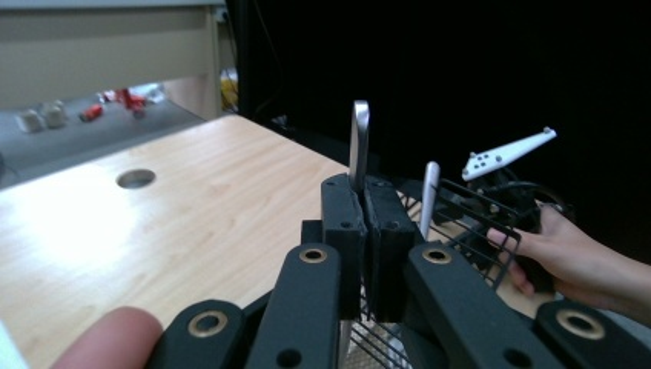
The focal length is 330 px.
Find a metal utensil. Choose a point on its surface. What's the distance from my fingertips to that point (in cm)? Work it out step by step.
Where the fingertips would meet: pixel (353, 206), depth ~ 11.4 cm
Metal utensil: pixel (358, 145), depth ~ 9.7 cm
Ahead = object depth - fingertip depth = 9.7 - 11.4 = -1.7 cm
Right of the fingertips ~ 0.0 cm
Down from the fingertips ~ -1.9 cm
Total distance = sqrt(ahead**2 + right**2 + down**2) = sqrt((-1.7)**2 + 0.0**2 + (-1.9)**2) = 2.5 cm
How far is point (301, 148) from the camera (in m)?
0.588
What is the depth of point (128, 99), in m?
2.196
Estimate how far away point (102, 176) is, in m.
0.467
